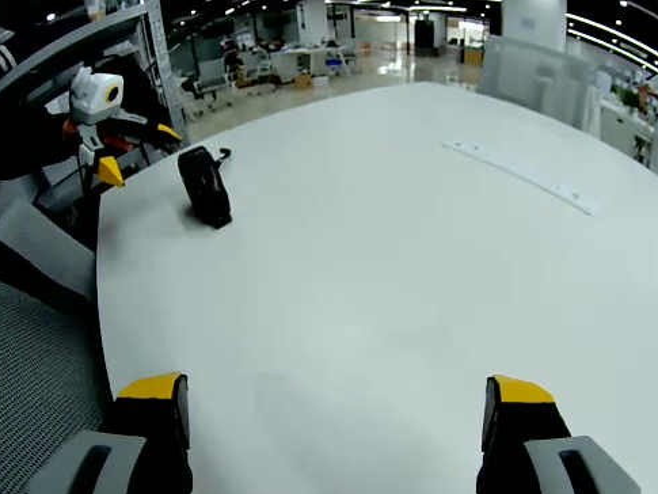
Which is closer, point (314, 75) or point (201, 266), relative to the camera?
point (201, 266)

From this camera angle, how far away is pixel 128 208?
399 millimetres

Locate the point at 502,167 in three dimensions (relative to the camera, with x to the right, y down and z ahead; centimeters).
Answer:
(27.6, -12.5, 38.5)

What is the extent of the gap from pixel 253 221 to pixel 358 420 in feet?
0.797

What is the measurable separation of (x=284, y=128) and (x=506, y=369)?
561 millimetres

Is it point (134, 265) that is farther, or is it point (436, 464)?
point (134, 265)

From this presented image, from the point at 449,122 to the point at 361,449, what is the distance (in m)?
0.599

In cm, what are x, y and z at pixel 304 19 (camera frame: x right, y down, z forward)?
(-51.6, -443.6, 432.4)

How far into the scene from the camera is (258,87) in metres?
4.259

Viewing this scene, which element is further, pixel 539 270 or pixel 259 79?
pixel 259 79

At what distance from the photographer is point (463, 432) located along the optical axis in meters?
0.147

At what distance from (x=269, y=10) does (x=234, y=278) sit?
22.339 feet

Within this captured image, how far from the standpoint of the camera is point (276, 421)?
167 millimetres

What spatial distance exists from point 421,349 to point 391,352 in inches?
0.90

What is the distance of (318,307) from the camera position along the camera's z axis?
235 mm

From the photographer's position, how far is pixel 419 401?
0.169 m

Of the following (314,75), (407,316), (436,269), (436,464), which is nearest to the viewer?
(436,464)

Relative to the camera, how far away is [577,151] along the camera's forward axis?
44.5 cm

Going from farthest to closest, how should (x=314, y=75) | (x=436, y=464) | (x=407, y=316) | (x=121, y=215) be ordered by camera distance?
(x=314, y=75) > (x=121, y=215) > (x=407, y=316) > (x=436, y=464)

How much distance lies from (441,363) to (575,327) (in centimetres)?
14.2

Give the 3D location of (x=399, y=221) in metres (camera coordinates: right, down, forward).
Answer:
(0.077, -0.027, 0.307)

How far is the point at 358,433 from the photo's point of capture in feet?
0.517

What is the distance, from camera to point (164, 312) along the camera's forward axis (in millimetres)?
240
